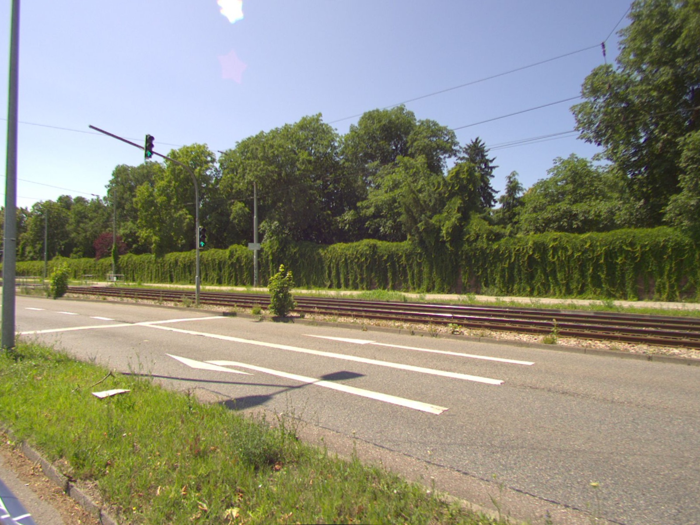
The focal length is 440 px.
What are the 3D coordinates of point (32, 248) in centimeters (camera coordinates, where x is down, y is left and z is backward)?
(-251, 5785, -7707)

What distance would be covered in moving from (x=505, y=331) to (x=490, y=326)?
39 centimetres

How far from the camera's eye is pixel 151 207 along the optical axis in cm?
4603

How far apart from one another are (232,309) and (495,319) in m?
10.6

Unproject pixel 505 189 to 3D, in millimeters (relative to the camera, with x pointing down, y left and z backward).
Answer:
(-6952, -15059, -43165)

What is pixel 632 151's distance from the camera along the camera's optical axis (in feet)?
75.8

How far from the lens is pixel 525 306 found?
16.2 m

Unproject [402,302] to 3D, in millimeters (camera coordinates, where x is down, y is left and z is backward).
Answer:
(1712, -2277, -19199)

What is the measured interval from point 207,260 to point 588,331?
107 feet

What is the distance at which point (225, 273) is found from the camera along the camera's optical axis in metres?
36.2

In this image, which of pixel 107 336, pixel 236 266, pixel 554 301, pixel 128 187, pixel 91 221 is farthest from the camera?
pixel 91 221

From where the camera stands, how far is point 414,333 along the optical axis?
34.3 feet

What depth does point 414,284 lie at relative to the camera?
989 inches

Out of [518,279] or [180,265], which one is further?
[180,265]

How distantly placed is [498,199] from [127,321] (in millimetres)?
38083

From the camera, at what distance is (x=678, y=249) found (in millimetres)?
17776

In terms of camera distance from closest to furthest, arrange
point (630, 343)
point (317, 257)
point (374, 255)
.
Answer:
point (630, 343)
point (374, 255)
point (317, 257)

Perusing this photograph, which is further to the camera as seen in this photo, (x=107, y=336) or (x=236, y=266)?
(x=236, y=266)

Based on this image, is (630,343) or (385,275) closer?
(630,343)

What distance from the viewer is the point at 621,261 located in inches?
745

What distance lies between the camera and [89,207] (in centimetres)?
7604

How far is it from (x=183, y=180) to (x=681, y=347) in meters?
45.0

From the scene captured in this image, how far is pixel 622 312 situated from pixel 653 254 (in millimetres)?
5719
